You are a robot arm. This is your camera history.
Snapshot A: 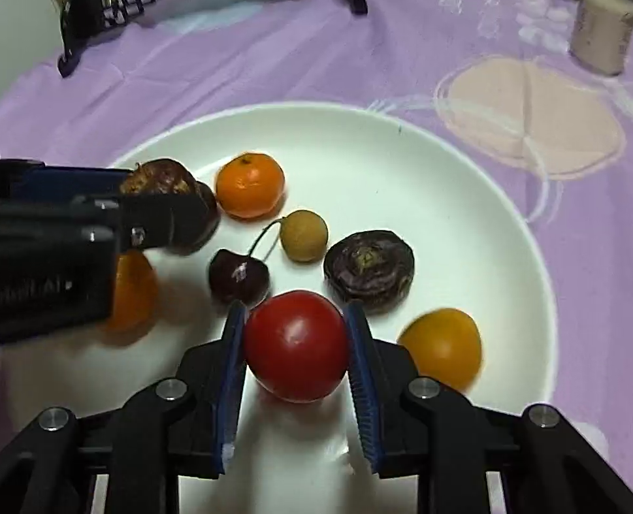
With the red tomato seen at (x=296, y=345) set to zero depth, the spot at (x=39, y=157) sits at 7 inches.
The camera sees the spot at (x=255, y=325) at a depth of 4 inches.
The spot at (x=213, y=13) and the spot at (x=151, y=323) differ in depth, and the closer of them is the spot at (x=151, y=323).
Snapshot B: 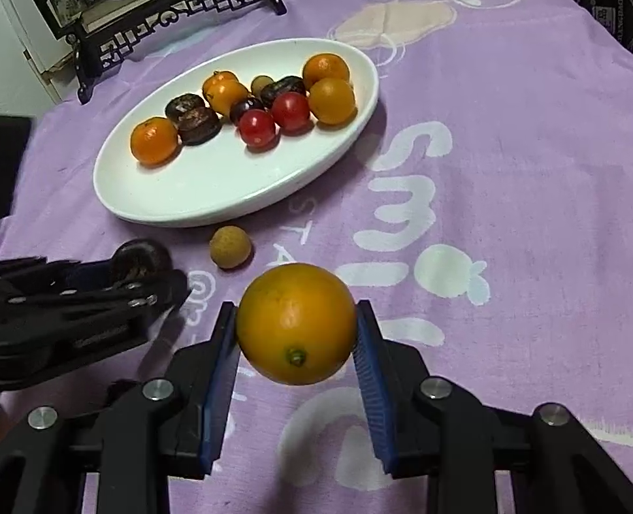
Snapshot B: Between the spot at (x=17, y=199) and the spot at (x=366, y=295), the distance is 18 inches.
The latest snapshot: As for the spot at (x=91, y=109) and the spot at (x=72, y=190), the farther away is the spot at (x=91, y=109).
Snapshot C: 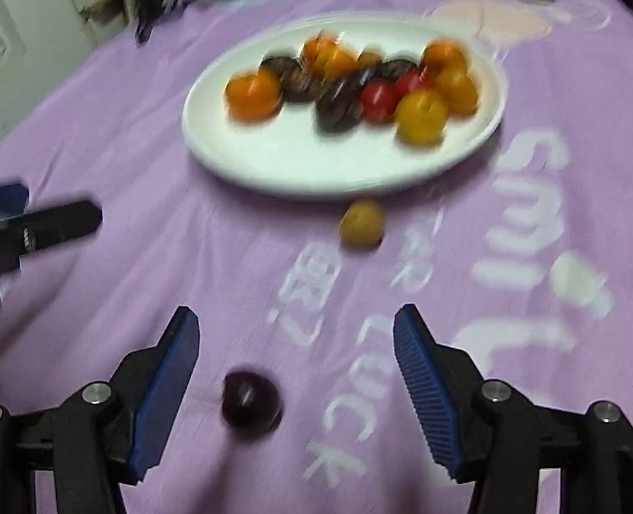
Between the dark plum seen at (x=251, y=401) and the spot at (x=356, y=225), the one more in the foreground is the dark plum seen at (x=251, y=401).
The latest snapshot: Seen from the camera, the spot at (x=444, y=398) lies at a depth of 3 inches.
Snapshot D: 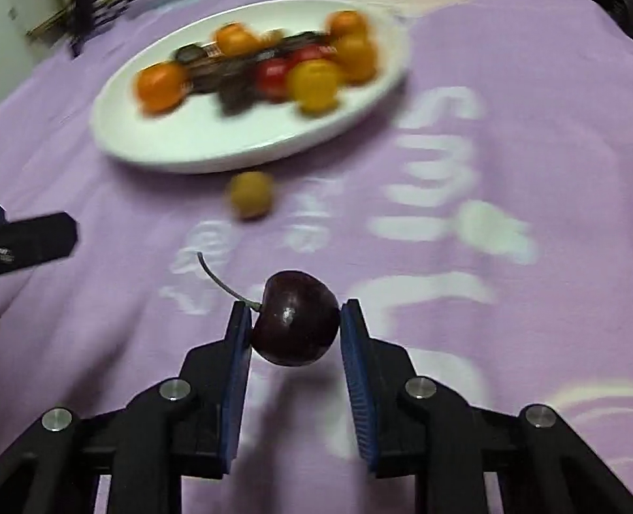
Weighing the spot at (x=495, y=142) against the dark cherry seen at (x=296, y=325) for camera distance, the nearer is the dark cherry seen at (x=296, y=325).
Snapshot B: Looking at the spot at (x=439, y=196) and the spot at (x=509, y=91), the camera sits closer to the spot at (x=439, y=196).
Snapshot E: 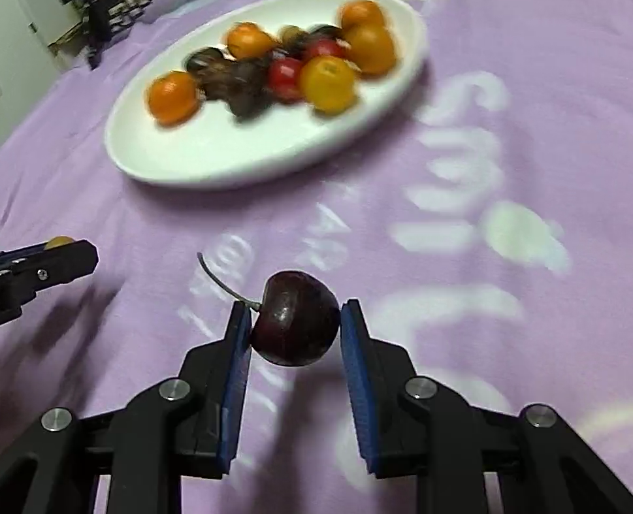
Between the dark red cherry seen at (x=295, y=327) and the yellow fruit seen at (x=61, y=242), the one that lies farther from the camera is the yellow fruit.
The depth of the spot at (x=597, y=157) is 7 inches.
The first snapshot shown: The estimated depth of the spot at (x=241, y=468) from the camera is 6 inches.
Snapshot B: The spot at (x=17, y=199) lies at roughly 16 inches from the camera.
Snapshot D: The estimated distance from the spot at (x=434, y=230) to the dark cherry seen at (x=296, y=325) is 4 inches.
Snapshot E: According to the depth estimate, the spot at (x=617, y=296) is 5 inches from the camera.
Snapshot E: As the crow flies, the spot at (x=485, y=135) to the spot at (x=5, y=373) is 13 inches.
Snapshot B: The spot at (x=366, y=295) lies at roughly 8 inches from the camera.
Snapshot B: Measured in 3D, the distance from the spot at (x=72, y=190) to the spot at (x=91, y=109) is 10 inches.
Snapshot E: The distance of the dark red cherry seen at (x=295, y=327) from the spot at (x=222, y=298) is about 4 inches.
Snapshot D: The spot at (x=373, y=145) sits 10 inches from the camera.
